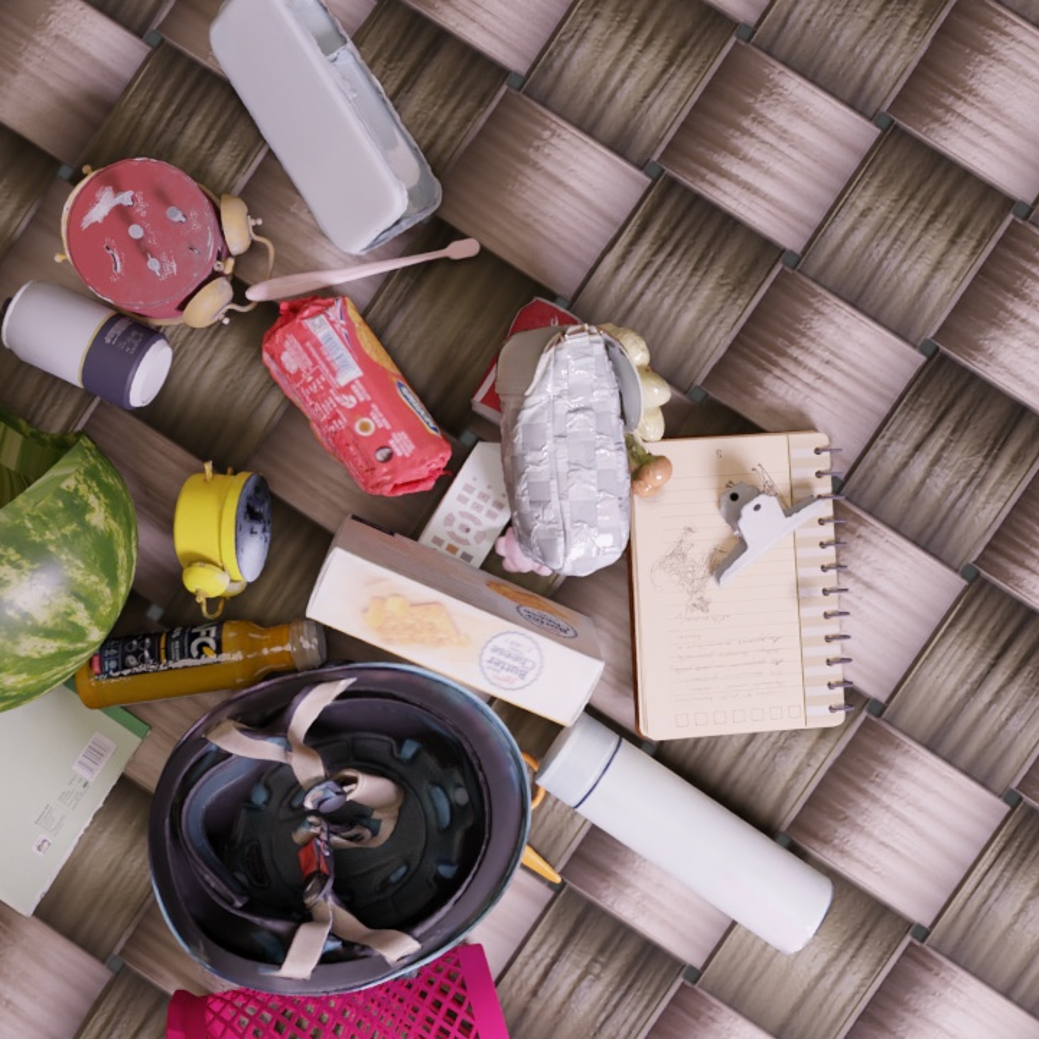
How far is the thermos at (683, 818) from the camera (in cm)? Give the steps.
Edges: (552, 743), (820, 925)
True size across the view ≈ 24.2 cm
Size in the image = √((820 − 552)² + (925 − 743)²) = 324 px
Focal length ≈ 1320 px
Distance from the camera = focal length × true size / size in the image = 1320 × 24.2 / 324 = 98.6 cm
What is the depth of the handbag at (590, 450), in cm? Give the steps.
Edges: (582, 324), (582, 577)
True size across the view ≈ 17.7 cm
Size in the image = 577 − 324 = 253 px
Distance from the camera = focal length × true size / size in the image = 1320 × 17.7 / 253 = 92.3 cm
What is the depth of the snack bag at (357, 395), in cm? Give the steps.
Edges: (285, 301), (419, 492)
True size across the view ≈ 17.5 cm
Size in the image = √((419 − 285)² + (492 − 301)²) = 233 px
Distance from the camera = focal length × true size / size in the image = 1320 × 17.5 / 233 = 99.1 cm
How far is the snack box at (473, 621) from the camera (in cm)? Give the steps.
Edges: (322, 562), (597, 683)
True size across the view ≈ 21.7 cm
Size in the image = √((597 − 322)² + (683 − 562)²) = 300 px
Distance from the camera = focal length × true size / size in the image = 1320 × 21.7 / 300 = 95.5 cm
